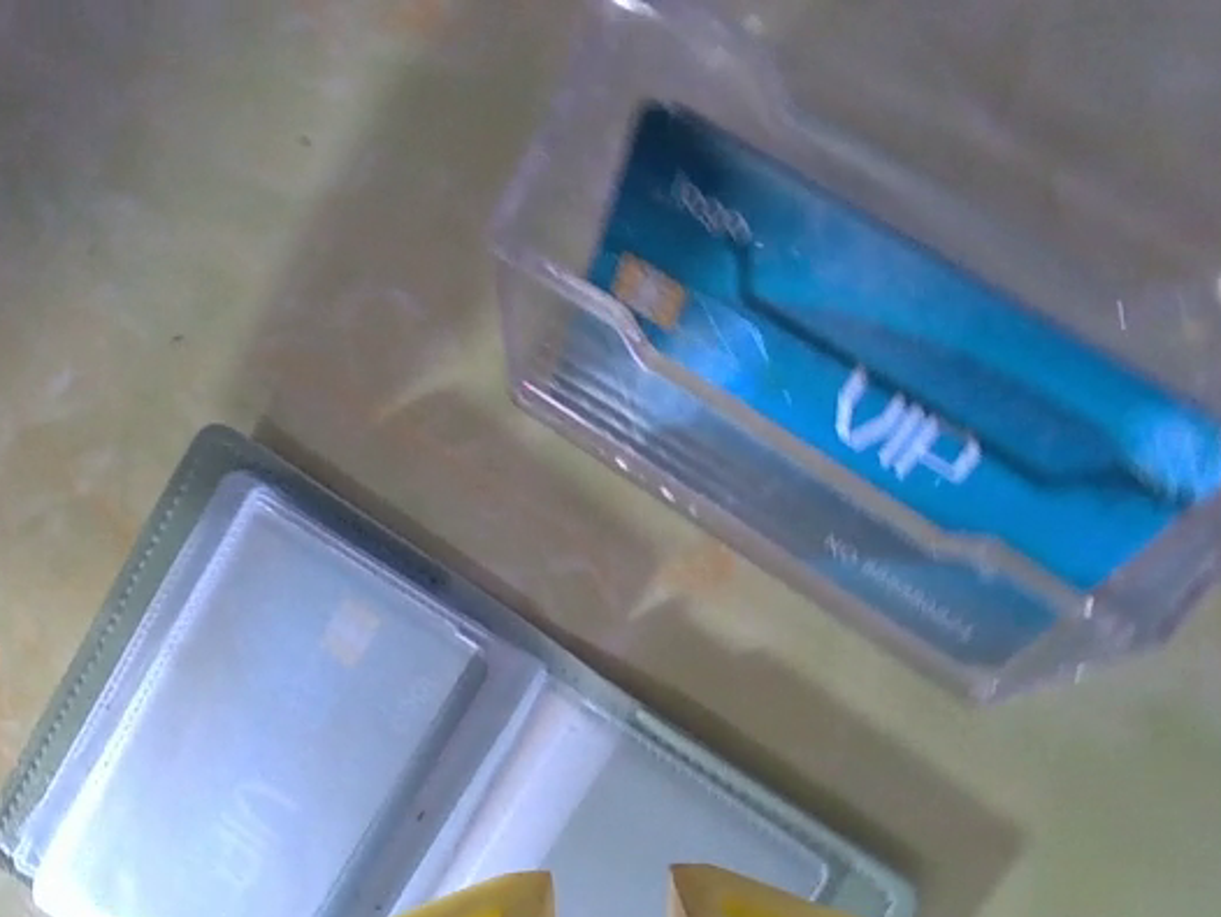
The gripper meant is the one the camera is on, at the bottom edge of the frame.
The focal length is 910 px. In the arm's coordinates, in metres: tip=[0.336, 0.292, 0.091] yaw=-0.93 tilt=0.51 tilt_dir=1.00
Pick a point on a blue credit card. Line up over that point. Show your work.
Blue credit card: at (925, 381)
Spot straight below the gripper: (681, 781)
Offset right in the picture ~ 0.038 m
Offset up in the picture ~ 0.061 m
Picture right, in the arm's axes = (cos(yaw), sin(yaw)) = (cos(-0.93), sin(-0.93)) = (0.598, -0.802)
Picture up, in the arm's axes = (-sin(yaw), cos(yaw)) = (0.802, 0.598)
Move = offset right * picture right + offset up * picture up = 0.038 * (0.598, -0.802) + 0.061 * (0.802, 0.598) = (0.072, 0.006) m
Target = tip + move = (0.336, 0.292) + (0.072, 0.006) = (0.408, 0.298) m
Length of the move = sqrt(0.072**2 + 0.006**2) = 0.072 m
Lined up before the move (within 0.02 m)? 0.072 >= 0.02, so no
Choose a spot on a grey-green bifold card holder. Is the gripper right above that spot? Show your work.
Grey-green bifold card holder: at (300, 737)
Spot straight below the gripper: (681, 781)
Offset right in the picture ~ -0.072 m
Offset up in the picture ~ 0.007 m
Picture right, in the arm's axes = (cos(yaw), sin(yaw)) = (cos(-0.93), sin(-0.93)) = (0.598, -0.802)
Picture up, in the arm's axes = (-sin(yaw), cos(yaw)) = (0.802, 0.598)
Move = offset right * picture right + offset up * picture up = -0.072 * (0.598, -0.802) + 0.007 * (0.802, 0.598) = (-0.037, 0.062) m
Target = tip + move = (0.336, 0.292) + (-0.037, 0.062) = (0.299, 0.354) m
Length of the move = sqrt((-0.037)**2 + 0.062**2) = 0.072 m
Lined up (within 0.02 m)? 0.072 >= 0.02, so no
